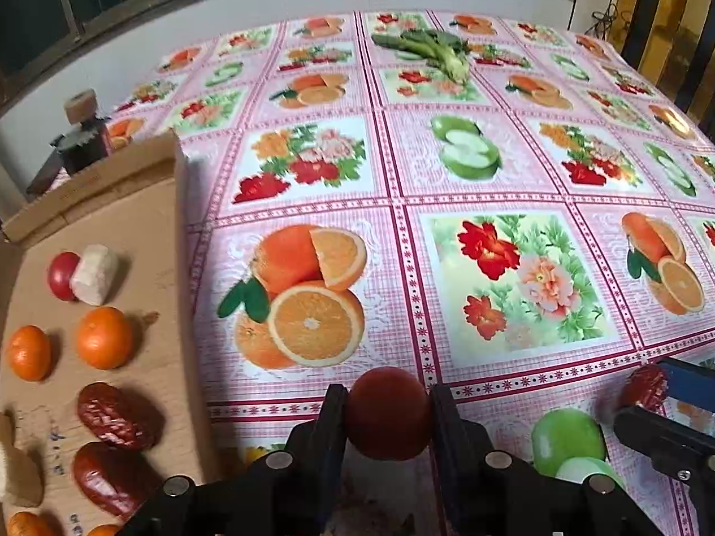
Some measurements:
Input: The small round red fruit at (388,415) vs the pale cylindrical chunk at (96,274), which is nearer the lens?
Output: The small round red fruit is nearer the lens.
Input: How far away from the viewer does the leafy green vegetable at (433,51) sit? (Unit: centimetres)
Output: The depth is 32.9 cm.
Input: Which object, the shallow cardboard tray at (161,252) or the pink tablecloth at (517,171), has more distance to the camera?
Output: I'd go with the pink tablecloth.
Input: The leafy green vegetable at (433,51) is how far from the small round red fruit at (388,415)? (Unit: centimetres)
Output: Roughly 40.6 cm.
